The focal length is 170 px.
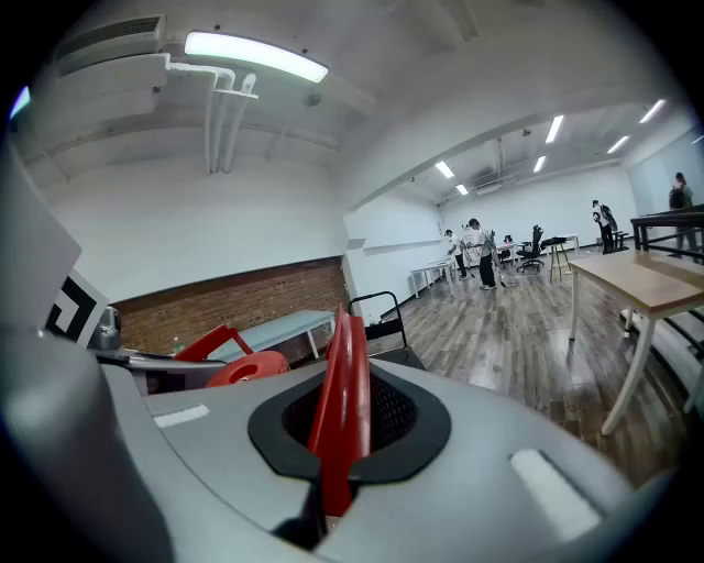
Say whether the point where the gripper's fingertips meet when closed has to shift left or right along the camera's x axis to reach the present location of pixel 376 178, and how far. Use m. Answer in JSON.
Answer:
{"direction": "right", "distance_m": 0.296}

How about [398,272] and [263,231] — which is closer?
[263,231]

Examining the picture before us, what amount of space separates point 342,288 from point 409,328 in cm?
125.3

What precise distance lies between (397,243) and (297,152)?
9.074ft

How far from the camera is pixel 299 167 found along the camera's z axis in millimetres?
2262

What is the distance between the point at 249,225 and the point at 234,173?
30.53 inches

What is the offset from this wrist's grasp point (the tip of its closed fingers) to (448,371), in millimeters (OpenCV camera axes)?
(851, 795, 1155)

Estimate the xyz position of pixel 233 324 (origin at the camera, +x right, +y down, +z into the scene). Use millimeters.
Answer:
(-1378, 534, 1579)

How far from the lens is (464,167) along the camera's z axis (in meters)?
3.754

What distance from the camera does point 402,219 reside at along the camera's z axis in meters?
4.104

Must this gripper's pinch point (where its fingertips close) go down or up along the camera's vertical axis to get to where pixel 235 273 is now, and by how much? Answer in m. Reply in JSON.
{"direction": "up", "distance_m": 0.105}

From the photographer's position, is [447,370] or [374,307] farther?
[374,307]

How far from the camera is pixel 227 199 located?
60.96 inches

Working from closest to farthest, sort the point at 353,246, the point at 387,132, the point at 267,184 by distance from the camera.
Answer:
1. the point at 387,132
2. the point at 267,184
3. the point at 353,246

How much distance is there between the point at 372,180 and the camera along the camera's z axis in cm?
206.7

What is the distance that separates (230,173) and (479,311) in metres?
4.010

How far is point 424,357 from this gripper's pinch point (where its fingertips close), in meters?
1.841

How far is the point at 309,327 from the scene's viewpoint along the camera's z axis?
143.1cm

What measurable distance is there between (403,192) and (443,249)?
3183mm

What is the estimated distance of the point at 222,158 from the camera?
1.411m

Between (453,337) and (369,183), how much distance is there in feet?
7.625

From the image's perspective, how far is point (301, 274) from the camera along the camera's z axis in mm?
2257

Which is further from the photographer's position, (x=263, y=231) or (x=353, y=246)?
(x=353, y=246)

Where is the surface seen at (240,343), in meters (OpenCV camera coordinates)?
(-0.120, 0.069, 0.145)

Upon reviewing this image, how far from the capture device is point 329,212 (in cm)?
253.6

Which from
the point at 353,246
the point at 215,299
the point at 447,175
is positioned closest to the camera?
the point at 215,299

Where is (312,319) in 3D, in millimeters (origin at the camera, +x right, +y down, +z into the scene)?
(-410, 402, 1535)
